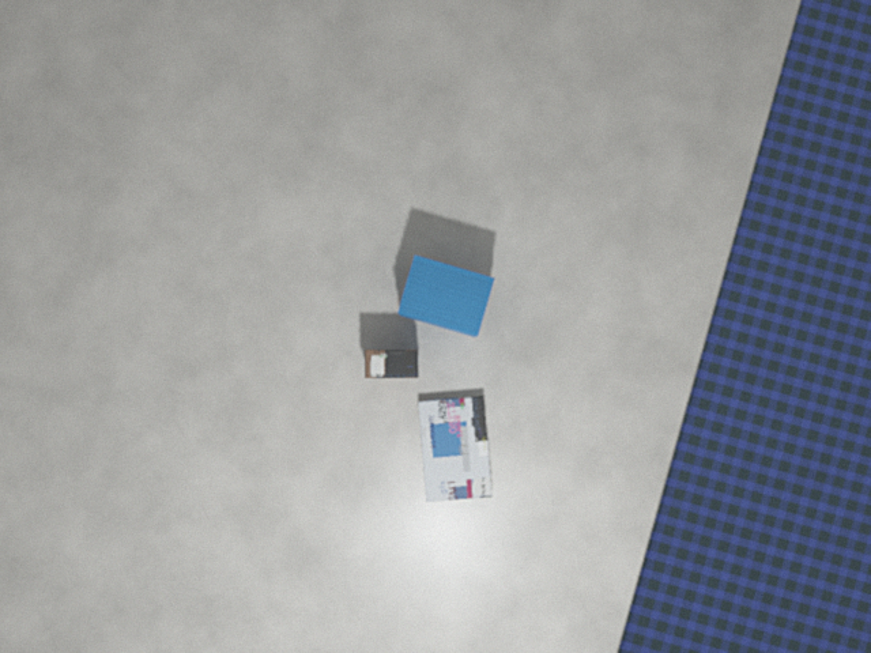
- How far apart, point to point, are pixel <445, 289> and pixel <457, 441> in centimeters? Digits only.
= 15
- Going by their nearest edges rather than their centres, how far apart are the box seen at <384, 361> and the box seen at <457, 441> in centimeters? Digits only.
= 2
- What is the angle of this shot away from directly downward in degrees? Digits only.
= 2
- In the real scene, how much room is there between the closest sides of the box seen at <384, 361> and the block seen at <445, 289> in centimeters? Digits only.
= 3
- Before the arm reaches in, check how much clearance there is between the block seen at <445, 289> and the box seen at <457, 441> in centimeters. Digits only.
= 6
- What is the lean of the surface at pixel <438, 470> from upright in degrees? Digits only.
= 90
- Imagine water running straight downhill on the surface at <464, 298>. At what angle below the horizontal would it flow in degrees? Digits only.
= 0
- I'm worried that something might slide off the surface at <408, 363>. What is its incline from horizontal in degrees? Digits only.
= 1
